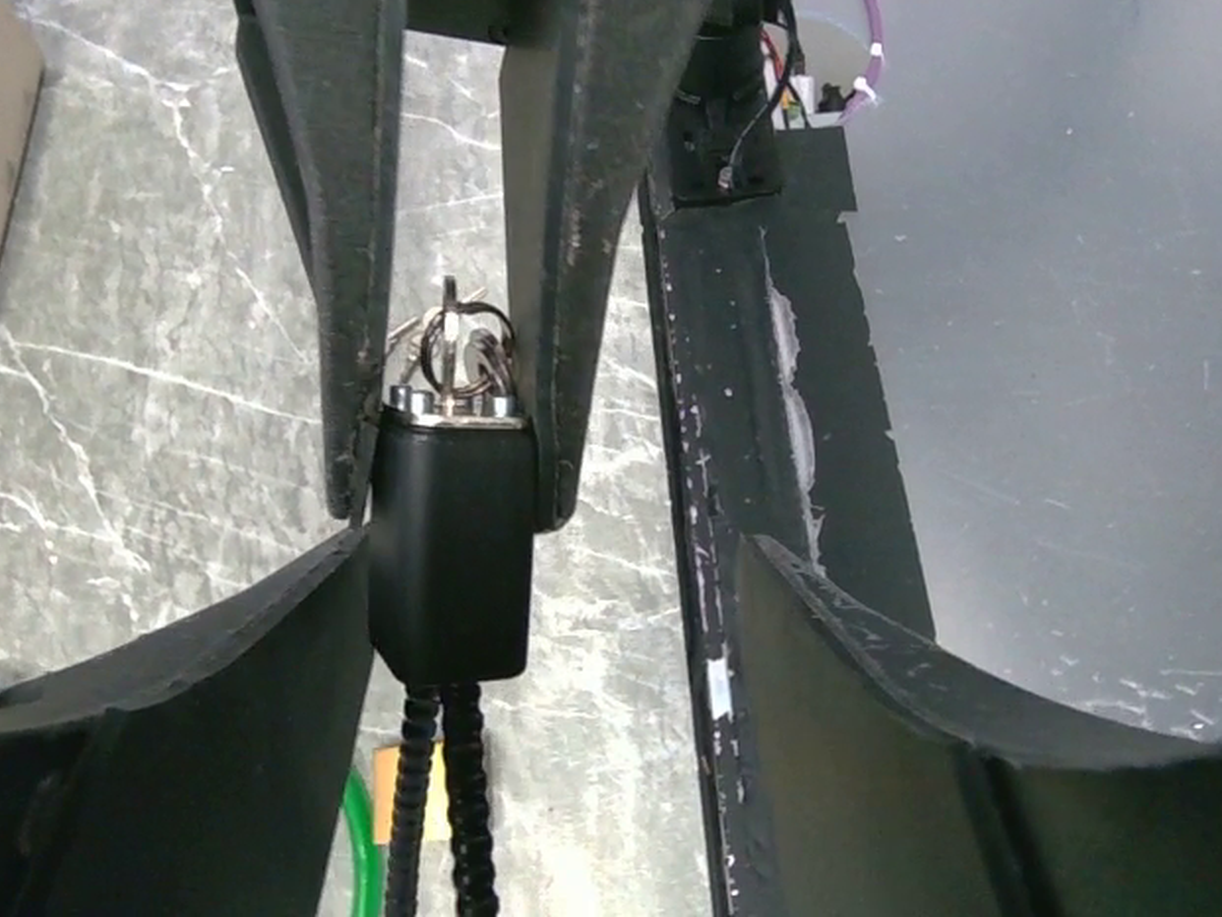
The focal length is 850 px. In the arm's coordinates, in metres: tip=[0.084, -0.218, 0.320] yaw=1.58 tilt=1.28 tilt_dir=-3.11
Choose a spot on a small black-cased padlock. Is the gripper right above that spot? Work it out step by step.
Small black-cased padlock: pixel (449, 542)
Going straight down, the gripper lands at: (561, 549)
Error right in the picture ≈ -0.005 m
Error up in the picture ≈ -0.013 m
Picture right, in the arm's axes = (cos(yaw), sin(yaw)) = (cos(1.58), sin(1.58)) = (-0.009, 1.000)
Picture up, in the arm's axes = (-sin(yaw), cos(yaw)) = (-1.000, -0.009)
Move = error right * picture right + error up * picture up = -0.005 * (-0.009, 1.000) + (-0.013) * (-1.000, -0.009) = (0.013, -0.005) m
Target = tip + move = (0.084, -0.218) + (0.013, -0.005) = (0.097, -0.223) m
Distance to move = sqrt(0.013^2 + (-0.005)^2) = 0.014 m
Lined up (within 0.02 m)? 0.014 < 0.02, so yes
